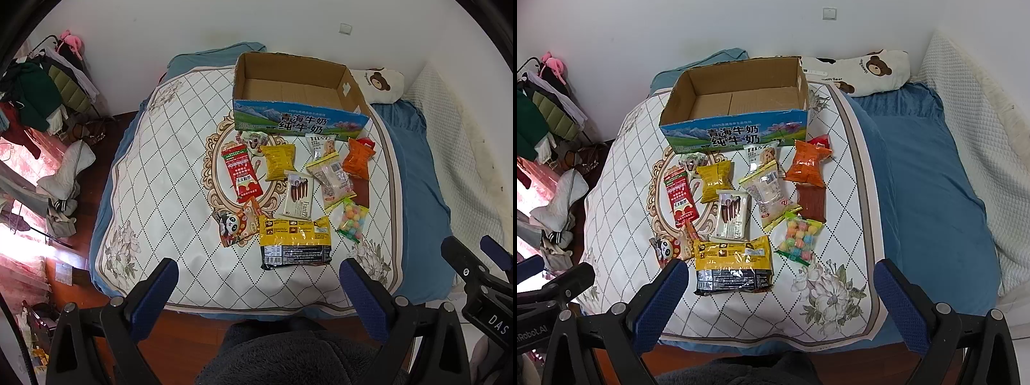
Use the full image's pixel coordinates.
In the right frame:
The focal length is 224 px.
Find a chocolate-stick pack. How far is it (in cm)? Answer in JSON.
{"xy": [732, 217], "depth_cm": 41.6}
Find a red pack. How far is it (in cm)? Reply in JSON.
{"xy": [680, 196], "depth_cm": 44.7}
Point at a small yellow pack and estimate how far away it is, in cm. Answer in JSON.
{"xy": [714, 182], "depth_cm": 43.5}
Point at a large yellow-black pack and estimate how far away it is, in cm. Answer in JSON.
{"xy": [734, 264], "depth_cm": 37.8}
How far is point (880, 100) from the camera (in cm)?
106.2
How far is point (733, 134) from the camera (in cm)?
43.6
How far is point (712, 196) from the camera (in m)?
0.442
